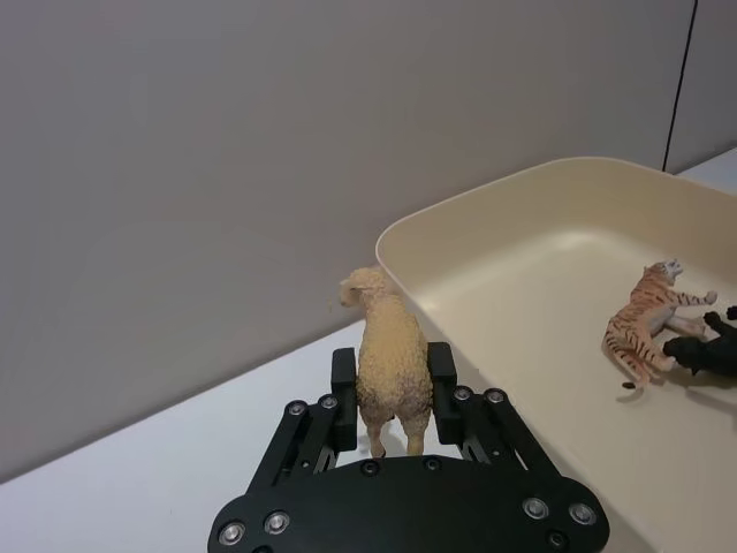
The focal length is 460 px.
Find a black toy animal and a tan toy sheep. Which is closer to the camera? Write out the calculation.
Black toy animal: pixel (715, 356), depth ≈ 27.5 cm
Tan toy sheep: pixel (393, 385), depth ≈ 15.9 cm
Compare the depths: 15.9 < 27.5
Answer: tan toy sheep
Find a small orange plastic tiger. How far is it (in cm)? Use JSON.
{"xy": [648, 311], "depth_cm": 31.3}
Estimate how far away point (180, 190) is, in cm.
28.4
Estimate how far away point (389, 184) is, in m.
0.35
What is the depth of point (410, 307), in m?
0.30
